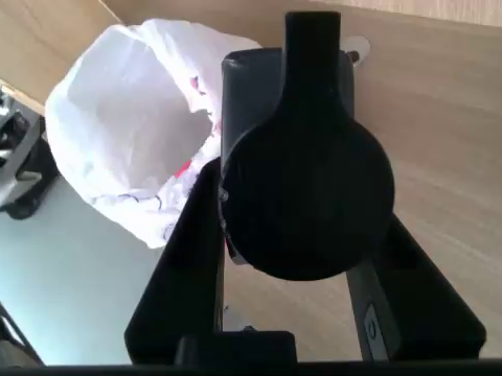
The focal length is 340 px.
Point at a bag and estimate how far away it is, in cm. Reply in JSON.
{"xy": [134, 103], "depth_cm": 57.1}
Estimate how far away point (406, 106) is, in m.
0.453
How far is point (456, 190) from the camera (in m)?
0.385
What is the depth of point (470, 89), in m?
0.425
